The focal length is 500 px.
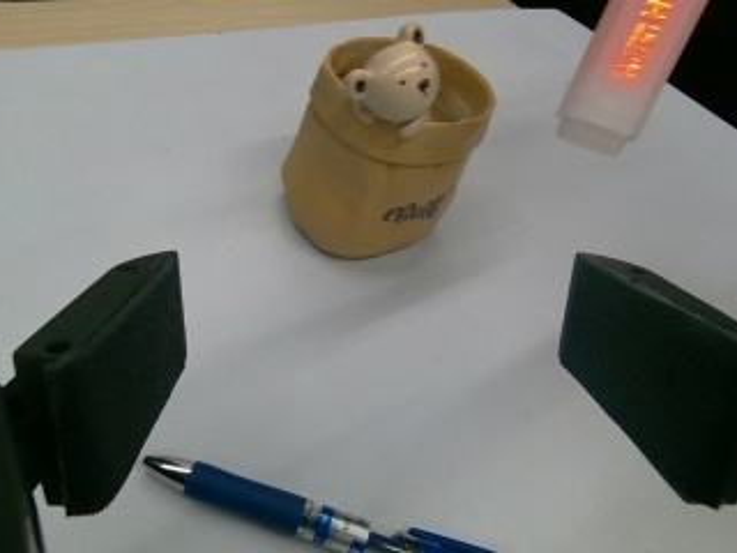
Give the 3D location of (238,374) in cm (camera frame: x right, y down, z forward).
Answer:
(-5.1, 3.8, 19.1)

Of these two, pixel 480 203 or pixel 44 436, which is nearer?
pixel 44 436

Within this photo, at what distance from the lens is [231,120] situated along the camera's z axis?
0.287 m

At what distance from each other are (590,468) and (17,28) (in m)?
0.425

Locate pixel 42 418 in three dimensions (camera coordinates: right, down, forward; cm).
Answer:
(-4.4, 1.9, 6.5)

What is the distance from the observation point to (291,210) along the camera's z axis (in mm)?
239

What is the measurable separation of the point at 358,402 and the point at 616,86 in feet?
0.460

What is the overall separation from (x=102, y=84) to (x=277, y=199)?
0.130m

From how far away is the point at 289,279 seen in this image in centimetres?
22.6

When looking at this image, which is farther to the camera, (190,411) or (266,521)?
(190,411)

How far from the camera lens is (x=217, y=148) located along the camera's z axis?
269mm

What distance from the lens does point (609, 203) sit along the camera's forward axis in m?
0.335

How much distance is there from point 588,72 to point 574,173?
20.1 centimetres

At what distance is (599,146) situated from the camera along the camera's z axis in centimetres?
16.5

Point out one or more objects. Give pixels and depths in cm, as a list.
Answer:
- bear pot [388, 148]: 19.5 cm
- blue pen [302, 512]: 15.7 cm

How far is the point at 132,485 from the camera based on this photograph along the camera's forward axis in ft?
0.515

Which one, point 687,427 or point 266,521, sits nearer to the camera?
point 687,427

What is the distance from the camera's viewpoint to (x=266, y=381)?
192 mm
